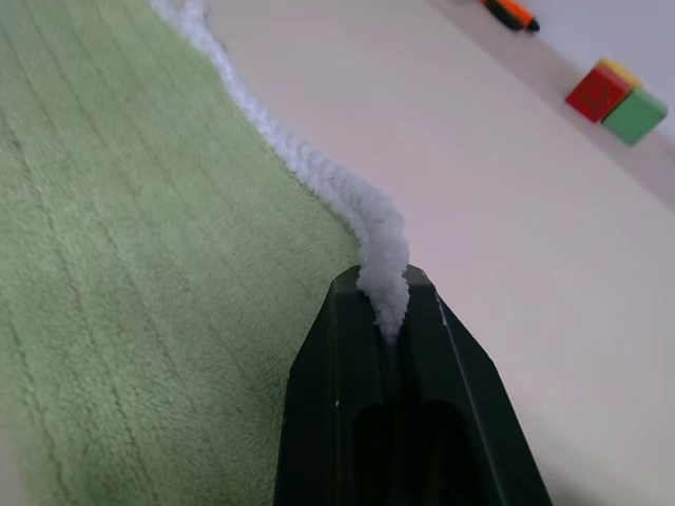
- Please report the distance between the lens and the edging at pixel <315, 175>. Tell me briefly.
- Roughly 12.3 cm from the viewpoint.
- Quick check: how far is point <111, 140> from the edging at pixel <315, 175>? Tell me briefly.
- Best guess: 6.1 cm.
- How much distance separates the camera from point <290, 269>? Tell me briefly.
- 10.3 cm from the camera.
- At what distance from the camera does point <140, 296> appear? Tell me briefly.
- Point <140, 296> sits about 8.8 cm away.
- Calculate the distance from point <53, 409> to point <245, 257>. Tell me briefly.
- Somewhere around 4.8 cm.
- Depth to point <111, 140>, please. Tell me briefly.
- Around 12.2 cm.
- Point <53, 409> and point <245, 257>: which is further from the camera? Tell me briefly.
- Point <245, 257> is the farther one.
